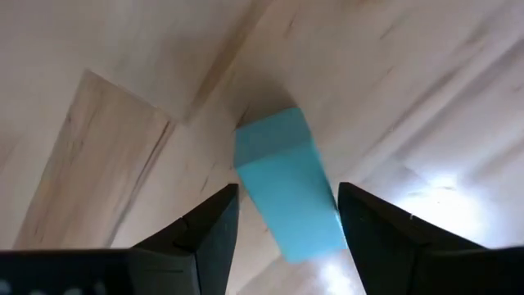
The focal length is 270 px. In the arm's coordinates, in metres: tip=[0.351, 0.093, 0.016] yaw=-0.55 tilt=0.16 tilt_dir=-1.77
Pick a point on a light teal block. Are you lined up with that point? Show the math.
Light teal block: pixel (285, 195)
Spot straight below the gripper: (292, 193)
Error right in the picture ≈ -0.003 m
Error up in the picture ≈ 0.003 m
Picture right, in the arm's axes = (cos(yaw), sin(yaw)) = (cos(-0.55), sin(-0.55)) = (0.853, -0.523)
Picture up, in the arm's axes = (-sin(yaw), cos(yaw)) = (0.523, 0.853)
Move = error right × picture right + error up × picture up = -0.003 × (0.853, -0.523) + 0.003 × (0.523, 0.853) = (-0.001, 0.004) m
Target = tip + move = (0.351, 0.093) + (-0.001, 0.004) = (0.350, 0.097) m
Length of the move = √((-0.001)² + 0.004²) = 0.004 m
Lined up (within 0.02 m)? 0.004 < 0.02, so yes
